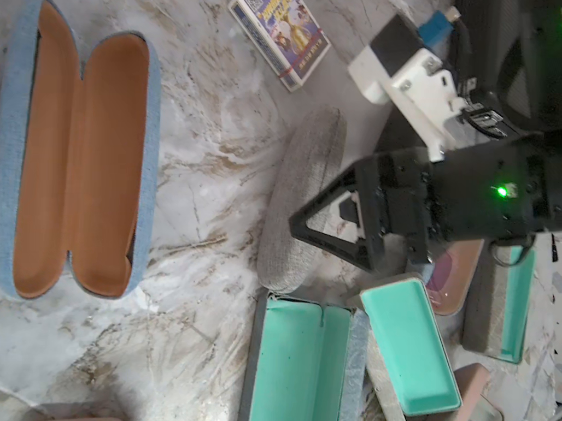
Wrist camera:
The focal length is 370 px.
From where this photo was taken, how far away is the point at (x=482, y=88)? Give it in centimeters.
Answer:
About 45.7 cm.
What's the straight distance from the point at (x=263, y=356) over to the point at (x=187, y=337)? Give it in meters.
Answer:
About 0.072 m.
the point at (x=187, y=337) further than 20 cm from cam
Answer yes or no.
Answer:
Yes.
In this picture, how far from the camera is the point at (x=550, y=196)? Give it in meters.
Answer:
About 0.189 m.
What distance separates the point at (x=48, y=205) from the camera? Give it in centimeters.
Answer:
About 23.0 cm.
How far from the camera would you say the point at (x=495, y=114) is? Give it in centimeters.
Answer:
About 47.7 cm.
